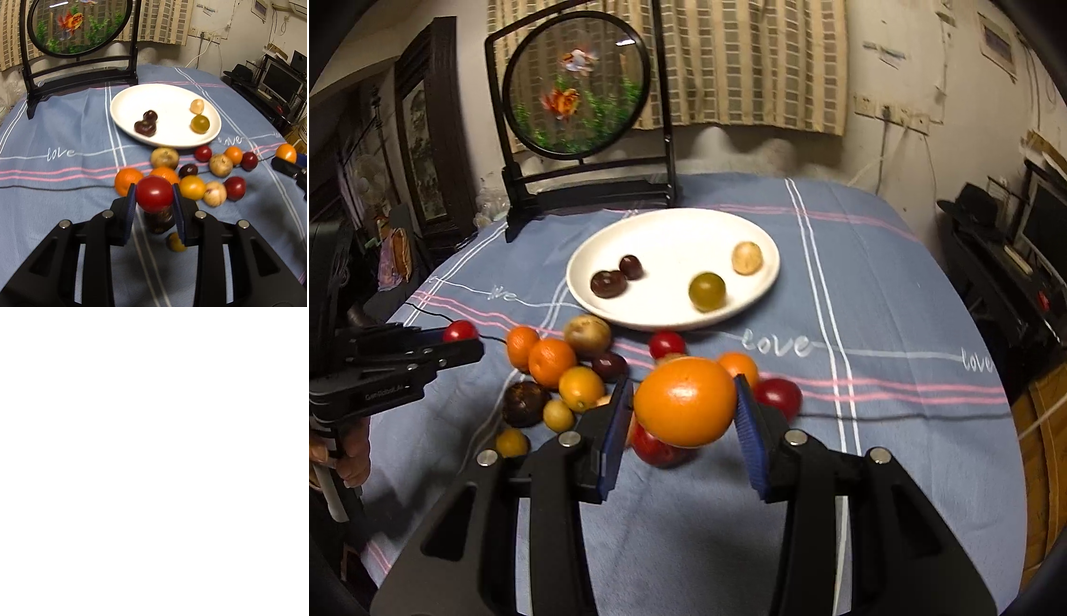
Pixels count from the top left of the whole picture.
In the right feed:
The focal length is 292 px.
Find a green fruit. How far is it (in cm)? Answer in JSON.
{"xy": [706, 290], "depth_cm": 27.9}
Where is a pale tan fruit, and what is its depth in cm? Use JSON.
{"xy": [747, 257], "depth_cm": 32.5}
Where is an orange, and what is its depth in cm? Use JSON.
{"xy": [687, 407], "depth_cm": 9.4}
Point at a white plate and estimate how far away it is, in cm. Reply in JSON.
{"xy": [765, 284], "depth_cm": 28.1}
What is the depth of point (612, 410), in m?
0.09
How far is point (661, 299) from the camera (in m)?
0.32
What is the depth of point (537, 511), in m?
0.05
